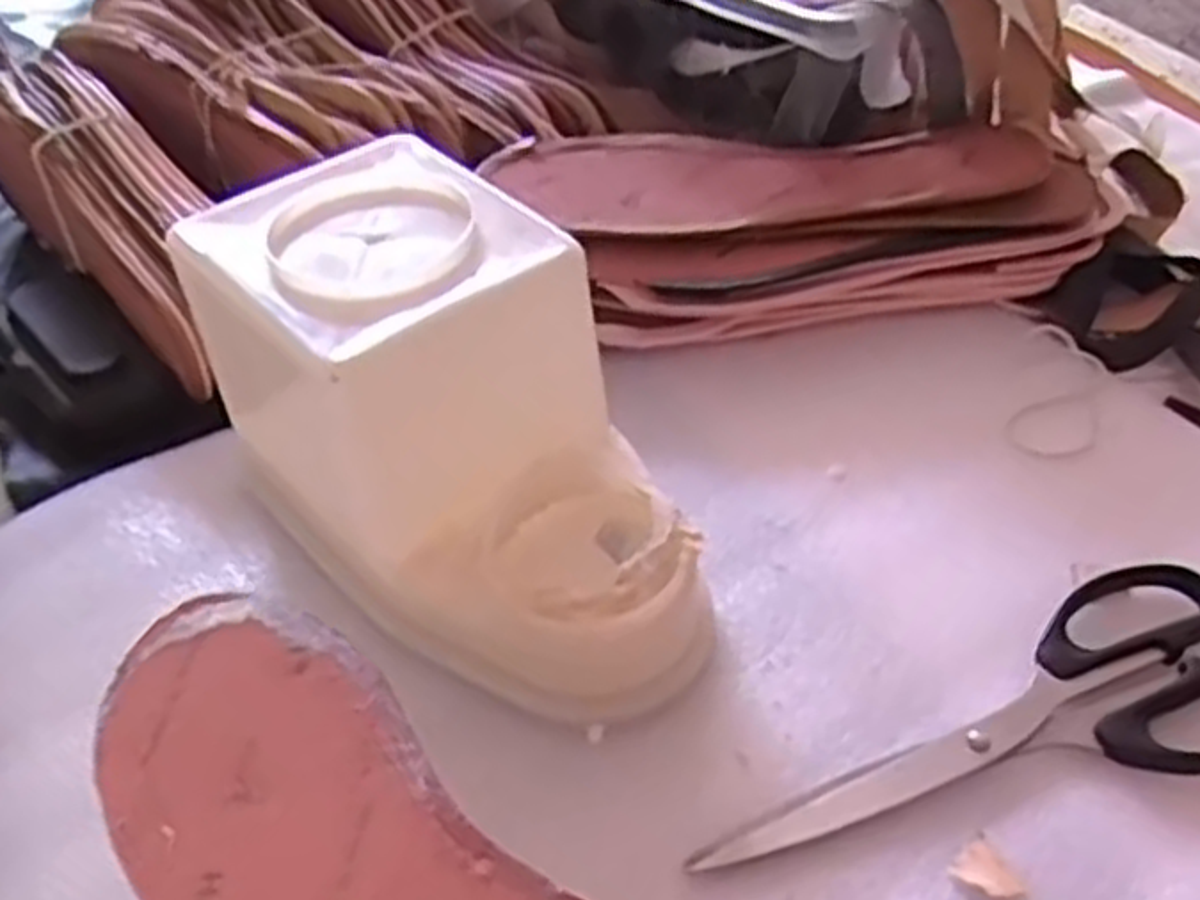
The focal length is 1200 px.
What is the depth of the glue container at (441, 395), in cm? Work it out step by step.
Opposite edges: (343, 153), (581, 725)
Actual size ≈ 21.0 cm
Apparent size = √((581 − 343)² + (725 − 153)²) = 620 px
Depth = focal length × actual size / apparent size = 1200 × 21.0 / 620 = 40.6 cm
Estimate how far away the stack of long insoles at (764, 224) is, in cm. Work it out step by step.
Opposite edges: (512, 196), (1118, 184)
Actual size ≈ 27.6 cm
Apparent size = √((1118 − 512)² + (196 − 184)²) = 606 px
Depth = focal length × actual size / apparent size = 1200 × 27.6 / 606 = 54.7 cm
